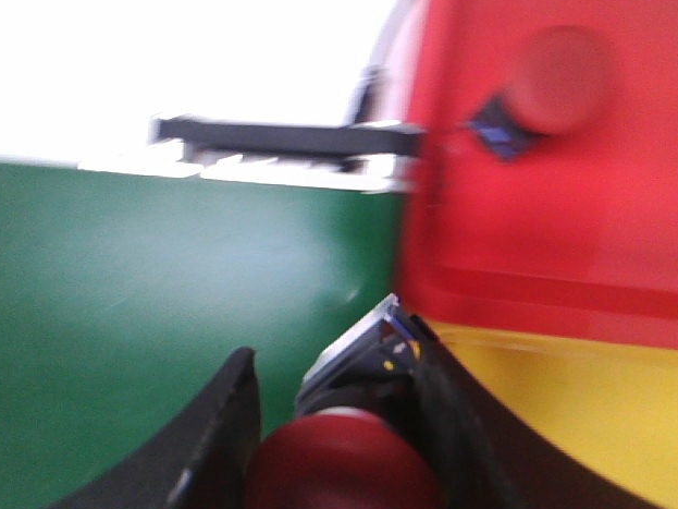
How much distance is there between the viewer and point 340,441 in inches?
3.64

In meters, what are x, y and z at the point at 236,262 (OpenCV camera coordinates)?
(-0.039, 0.003, 0.205)

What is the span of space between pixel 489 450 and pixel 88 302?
0.585 feet

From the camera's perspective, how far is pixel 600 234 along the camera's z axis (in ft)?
0.872

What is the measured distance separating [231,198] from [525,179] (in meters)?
0.149

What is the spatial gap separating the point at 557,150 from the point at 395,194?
11.2 cm

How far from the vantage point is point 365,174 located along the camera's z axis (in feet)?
0.664

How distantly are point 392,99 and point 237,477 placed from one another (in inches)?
8.41

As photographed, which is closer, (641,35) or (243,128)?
(243,128)

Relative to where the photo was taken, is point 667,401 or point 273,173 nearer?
point 273,173

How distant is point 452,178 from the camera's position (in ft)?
0.883

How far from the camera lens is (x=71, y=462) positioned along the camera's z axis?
21.2 cm

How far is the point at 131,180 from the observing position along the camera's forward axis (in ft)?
0.673

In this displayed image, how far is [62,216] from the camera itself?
207mm

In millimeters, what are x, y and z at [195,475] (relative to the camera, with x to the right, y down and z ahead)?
(-18, 28, 70)

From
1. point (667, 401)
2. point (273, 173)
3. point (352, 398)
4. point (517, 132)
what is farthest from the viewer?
point (667, 401)

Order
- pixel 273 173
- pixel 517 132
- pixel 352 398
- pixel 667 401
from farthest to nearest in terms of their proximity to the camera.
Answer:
pixel 667 401, pixel 517 132, pixel 273 173, pixel 352 398

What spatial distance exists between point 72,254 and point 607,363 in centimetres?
24.6

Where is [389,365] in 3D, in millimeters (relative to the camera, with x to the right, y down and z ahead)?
(11, 24, 115)

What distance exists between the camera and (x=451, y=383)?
94mm

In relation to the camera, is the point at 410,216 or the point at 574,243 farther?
the point at 574,243

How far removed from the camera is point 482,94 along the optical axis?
10.61 inches

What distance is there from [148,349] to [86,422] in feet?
0.124
